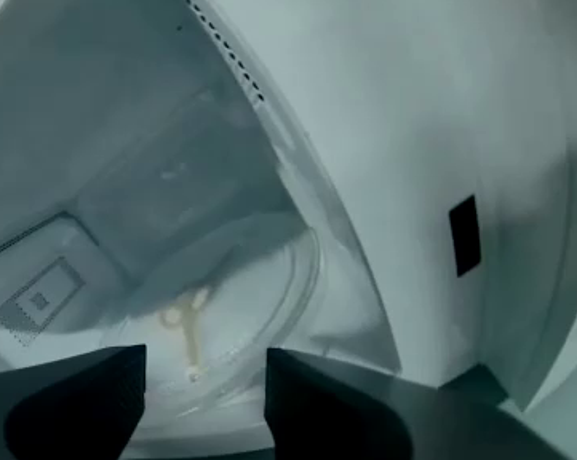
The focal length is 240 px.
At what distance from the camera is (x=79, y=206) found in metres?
0.277

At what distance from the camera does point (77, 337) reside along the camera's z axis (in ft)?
0.701

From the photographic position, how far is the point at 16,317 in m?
0.146

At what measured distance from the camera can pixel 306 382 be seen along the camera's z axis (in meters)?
0.067

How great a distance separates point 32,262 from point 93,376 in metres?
0.302

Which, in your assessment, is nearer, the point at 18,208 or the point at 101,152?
the point at 18,208

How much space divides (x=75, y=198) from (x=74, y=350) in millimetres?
226

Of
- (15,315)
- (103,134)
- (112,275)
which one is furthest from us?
(112,275)

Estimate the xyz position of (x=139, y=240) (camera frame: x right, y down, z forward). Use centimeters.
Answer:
(-23.2, 1.7, 33.2)

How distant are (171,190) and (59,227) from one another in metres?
0.184

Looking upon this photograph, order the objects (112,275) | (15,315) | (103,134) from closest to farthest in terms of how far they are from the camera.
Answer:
1. (15,315)
2. (103,134)
3. (112,275)

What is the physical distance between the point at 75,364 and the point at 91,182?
0.337 m

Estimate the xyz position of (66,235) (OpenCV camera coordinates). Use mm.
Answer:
(-319, 8, 254)

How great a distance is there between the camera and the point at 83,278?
26.2 centimetres

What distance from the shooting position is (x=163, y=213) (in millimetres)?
324

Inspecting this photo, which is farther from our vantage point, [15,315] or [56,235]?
[56,235]

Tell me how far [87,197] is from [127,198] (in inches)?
2.70

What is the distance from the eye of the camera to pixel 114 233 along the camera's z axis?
1.033 ft

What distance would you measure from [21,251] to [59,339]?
4.96 inches

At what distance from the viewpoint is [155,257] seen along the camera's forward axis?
0.351m

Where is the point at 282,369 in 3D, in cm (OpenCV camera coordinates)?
(0.0, 4.8, 7.8)

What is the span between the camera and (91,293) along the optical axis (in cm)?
26.5

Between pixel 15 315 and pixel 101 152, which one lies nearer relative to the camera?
pixel 15 315
